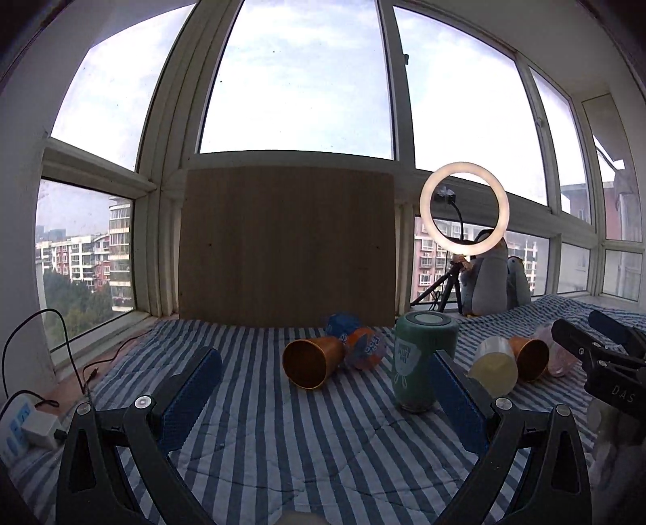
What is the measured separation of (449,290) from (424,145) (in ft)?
1.534

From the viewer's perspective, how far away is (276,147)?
2.047 feet

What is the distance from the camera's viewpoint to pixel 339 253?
0.602 meters

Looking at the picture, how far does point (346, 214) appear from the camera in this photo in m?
0.603

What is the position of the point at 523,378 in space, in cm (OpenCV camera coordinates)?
(32.9, 17.1, 28.5)

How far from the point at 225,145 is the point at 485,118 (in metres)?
0.991

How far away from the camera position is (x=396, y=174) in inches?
25.61

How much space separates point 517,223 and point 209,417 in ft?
3.564

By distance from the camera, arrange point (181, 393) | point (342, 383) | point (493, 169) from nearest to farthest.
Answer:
point (181, 393), point (342, 383), point (493, 169)

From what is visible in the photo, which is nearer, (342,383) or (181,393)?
(181,393)

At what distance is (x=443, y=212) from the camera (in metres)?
0.648

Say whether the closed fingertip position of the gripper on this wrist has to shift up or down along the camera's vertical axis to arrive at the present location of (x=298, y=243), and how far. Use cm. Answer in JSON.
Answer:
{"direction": "up", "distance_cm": 10.9}

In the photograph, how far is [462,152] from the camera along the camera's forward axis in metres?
0.709

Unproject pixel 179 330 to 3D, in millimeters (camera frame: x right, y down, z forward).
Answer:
(-318, 121, 471)

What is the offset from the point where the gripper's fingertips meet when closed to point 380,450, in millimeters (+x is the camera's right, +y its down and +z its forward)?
(57, 142, 71)

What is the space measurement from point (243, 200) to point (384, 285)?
410 millimetres

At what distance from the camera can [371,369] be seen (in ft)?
1.246

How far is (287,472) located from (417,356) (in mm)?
179

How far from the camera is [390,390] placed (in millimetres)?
320

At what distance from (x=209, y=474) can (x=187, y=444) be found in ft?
0.159

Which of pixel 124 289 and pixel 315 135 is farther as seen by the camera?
pixel 315 135

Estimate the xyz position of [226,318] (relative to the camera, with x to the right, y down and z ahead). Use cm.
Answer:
(-23.7, 10.6, 56.6)

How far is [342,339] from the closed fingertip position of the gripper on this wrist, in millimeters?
284

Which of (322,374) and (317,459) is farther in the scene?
(322,374)

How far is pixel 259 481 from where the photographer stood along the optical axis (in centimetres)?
15.3

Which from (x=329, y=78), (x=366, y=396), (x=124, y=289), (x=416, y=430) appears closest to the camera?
(x=416, y=430)

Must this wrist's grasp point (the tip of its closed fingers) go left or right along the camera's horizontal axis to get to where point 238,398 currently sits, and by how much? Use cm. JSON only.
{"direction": "left", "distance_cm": 11.0}
